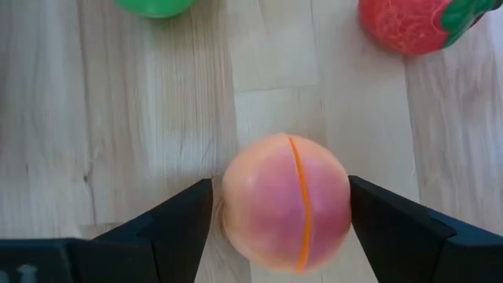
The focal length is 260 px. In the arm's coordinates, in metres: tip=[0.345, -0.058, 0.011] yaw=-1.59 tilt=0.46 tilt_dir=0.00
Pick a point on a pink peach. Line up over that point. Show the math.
Pink peach: pixel (284, 203)
Going straight down, the gripper lands at: (277, 188)
Offset right in the picture ≈ 0.002 m
Offset up in the picture ≈ -0.005 m
Picture right, in the arm's axes = (cos(yaw), sin(yaw)) = (cos(-1.59), sin(-1.59)) = (-0.019, -1.000)
Picture up, in the arm's axes = (-sin(yaw), cos(yaw)) = (1.000, -0.019)
Move = offset right * picture right + offset up * picture up = 0.002 * (-0.019, -1.000) + (-0.005) * (1.000, -0.019) = (-0.005, -0.002) m
Target = tip + move = (0.345, -0.058) + (-0.005, -0.002) = (0.340, -0.060) m
Distance to move = sqrt((-0.005)^2 + (-0.002)^2) = 0.005 m
Lined up before the move (within 0.02 m)? 0.005 < 0.02, so yes
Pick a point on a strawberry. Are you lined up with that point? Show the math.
Strawberry: pixel (409, 24)
Going straight down, the gripper lands at: (277, 188)
Offset right in the picture ≈ 0.055 m
Offset up in the picture ≈ 0.068 m
Picture right, in the arm's axes = (cos(yaw), sin(yaw)) = (cos(-1.59), sin(-1.59)) = (-0.019, -1.000)
Picture up, in the arm's axes = (-sin(yaw), cos(yaw)) = (1.000, -0.019)
Move = offset right * picture right + offset up * picture up = 0.055 * (-0.019, -1.000) + 0.068 * (1.000, -0.019) = (0.067, -0.056) m
Target = tip + move = (0.345, -0.058) + (0.067, -0.056) = (0.412, -0.114) m
Distance to move = sqrt(0.067^2 + (-0.056)^2) = 0.087 m
Lined up (within 0.02 m)? 0.087 >= 0.02, so no
